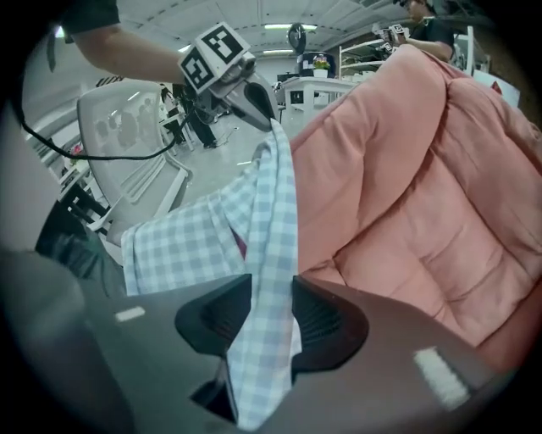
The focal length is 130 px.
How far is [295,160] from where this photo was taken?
165 millimetres

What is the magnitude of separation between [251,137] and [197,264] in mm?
2556

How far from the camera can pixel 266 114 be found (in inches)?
7.97

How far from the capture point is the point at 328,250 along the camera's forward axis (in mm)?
206

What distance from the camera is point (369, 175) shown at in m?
0.17

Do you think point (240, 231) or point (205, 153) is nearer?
point (240, 231)

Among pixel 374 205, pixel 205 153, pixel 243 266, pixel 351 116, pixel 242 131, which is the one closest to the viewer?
pixel 243 266

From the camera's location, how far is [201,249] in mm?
127

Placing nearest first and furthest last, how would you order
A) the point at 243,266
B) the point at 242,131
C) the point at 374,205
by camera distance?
the point at 243,266 → the point at 374,205 → the point at 242,131

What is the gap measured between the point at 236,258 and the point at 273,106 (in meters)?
0.26

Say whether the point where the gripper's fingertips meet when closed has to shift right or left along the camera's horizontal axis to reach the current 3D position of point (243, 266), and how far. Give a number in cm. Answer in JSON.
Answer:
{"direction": "left", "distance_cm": 2.4}

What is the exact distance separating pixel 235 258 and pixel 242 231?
2.9 centimetres

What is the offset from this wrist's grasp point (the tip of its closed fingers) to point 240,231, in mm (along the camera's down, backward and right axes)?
(-32, -28, -30)

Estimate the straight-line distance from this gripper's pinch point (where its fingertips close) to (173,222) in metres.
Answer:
0.13

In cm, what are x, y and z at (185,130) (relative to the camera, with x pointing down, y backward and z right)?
(-158.7, -193.5, -174.7)

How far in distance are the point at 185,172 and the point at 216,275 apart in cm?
70.7

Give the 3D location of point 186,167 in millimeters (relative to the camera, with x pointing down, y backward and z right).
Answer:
(-261, -633, -510)

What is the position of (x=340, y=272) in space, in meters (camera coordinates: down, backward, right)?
(0.126, -0.237, 0.137)

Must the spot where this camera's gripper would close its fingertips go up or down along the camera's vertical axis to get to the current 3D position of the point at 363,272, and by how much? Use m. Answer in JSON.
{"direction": "down", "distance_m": 0.063}

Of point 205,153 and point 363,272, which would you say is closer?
point 363,272

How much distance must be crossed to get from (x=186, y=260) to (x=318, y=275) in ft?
0.73

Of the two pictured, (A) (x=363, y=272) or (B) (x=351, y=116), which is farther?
(A) (x=363, y=272)

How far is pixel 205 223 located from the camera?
13.7 centimetres

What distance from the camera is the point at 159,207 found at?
38.6 cm

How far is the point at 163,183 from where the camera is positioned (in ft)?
1.49

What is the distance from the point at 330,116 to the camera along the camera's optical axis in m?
0.16

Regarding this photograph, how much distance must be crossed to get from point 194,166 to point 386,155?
2.11 meters
